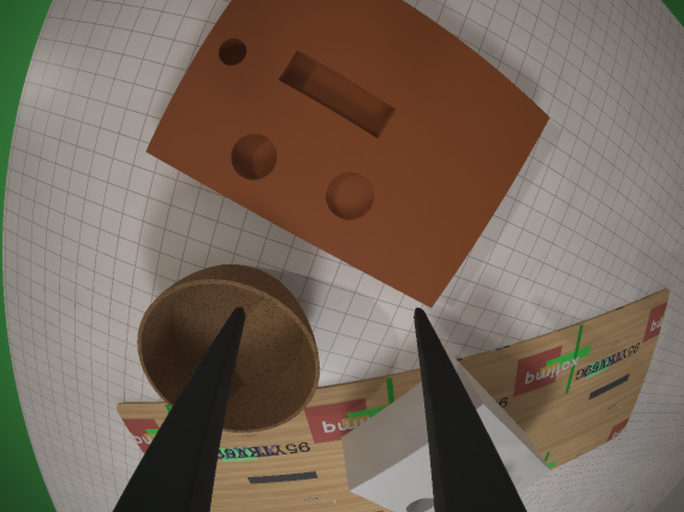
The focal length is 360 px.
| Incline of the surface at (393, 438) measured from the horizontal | 90° |
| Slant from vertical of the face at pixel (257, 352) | 90° |
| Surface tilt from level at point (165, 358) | 79° |
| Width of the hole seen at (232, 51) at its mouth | 1.5 cm |
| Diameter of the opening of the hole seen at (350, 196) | 2.6 cm |
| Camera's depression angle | 71° |
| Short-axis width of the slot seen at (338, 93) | 1.8 cm |
